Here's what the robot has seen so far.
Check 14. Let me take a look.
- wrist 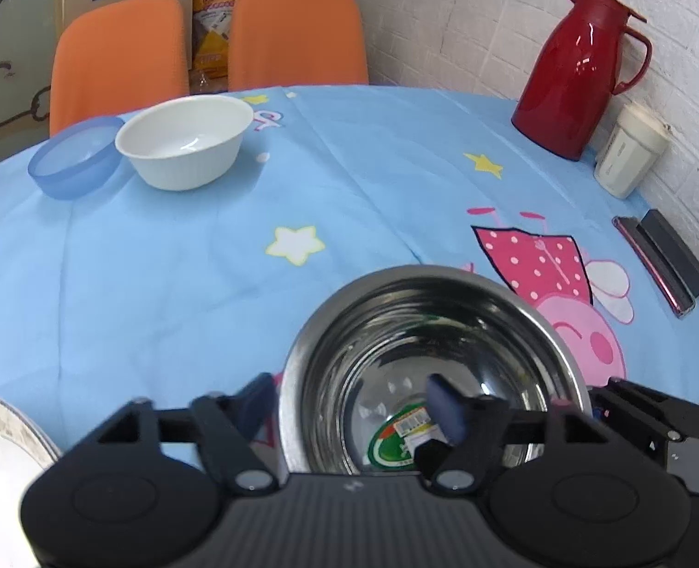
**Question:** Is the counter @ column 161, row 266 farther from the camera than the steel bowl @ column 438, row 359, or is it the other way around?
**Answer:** The counter.

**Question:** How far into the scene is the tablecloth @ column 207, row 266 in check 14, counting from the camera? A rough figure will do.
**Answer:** 20 centimetres.

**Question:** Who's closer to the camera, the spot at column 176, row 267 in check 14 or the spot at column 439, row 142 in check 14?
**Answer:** The spot at column 176, row 267 in check 14.

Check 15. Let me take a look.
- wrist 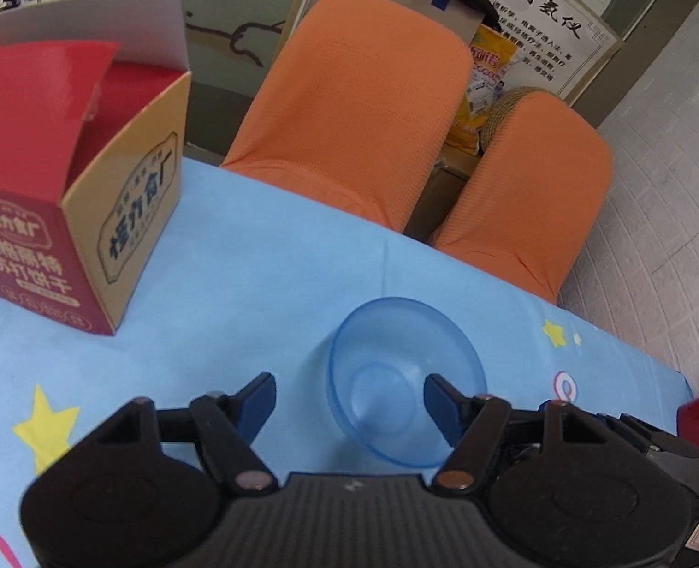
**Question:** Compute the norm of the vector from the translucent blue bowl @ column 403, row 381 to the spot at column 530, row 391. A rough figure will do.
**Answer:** 13 centimetres.

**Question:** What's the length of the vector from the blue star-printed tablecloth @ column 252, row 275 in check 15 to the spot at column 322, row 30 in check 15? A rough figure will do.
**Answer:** 53 centimetres.

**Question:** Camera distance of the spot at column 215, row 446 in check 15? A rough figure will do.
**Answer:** 7 centimetres.

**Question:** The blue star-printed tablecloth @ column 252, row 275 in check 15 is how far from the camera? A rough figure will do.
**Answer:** 22 centimetres.

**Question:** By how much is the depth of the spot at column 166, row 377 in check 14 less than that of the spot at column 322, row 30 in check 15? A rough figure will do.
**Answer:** 34 centimetres.

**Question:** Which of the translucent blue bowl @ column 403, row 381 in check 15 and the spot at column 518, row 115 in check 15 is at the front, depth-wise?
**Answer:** The translucent blue bowl @ column 403, row 381 in check 15.

